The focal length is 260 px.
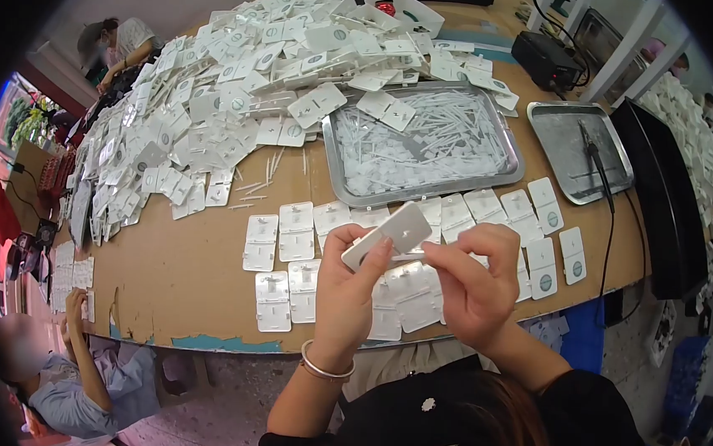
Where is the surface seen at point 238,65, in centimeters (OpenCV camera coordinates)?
(-23.9, -32.7, 41.0)

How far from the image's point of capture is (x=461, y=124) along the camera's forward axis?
0.39m

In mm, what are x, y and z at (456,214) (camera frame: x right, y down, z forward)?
(143, -15, 349)

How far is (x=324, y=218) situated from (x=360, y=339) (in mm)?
192

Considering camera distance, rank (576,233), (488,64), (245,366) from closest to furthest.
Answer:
(576,233), (488,64), (245,366)

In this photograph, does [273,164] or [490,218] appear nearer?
[490,218]

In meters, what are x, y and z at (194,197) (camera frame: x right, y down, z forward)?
(-0.300, -0.056, 0.408)

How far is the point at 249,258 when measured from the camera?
0.36 m

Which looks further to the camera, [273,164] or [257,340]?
[273,164]

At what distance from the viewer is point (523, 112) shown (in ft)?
1.31

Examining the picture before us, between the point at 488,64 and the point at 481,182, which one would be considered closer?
the point at 481,182

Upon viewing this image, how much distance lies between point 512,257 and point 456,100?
347 millimetres

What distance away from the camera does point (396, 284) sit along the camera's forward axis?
1.071ft

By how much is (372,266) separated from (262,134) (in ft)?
1.04

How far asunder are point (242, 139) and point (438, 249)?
0.39 m

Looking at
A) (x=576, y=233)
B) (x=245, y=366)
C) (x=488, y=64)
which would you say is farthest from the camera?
(x=245, y=366)

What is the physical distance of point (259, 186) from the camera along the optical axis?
402 millimetres

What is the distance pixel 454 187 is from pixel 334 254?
0.688 ft

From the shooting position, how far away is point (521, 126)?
1.279 ft

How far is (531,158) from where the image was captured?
0.37 m

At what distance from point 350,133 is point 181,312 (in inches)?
16.57

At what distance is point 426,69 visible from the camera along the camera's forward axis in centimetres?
40.3

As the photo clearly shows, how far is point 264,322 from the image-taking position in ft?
1.09
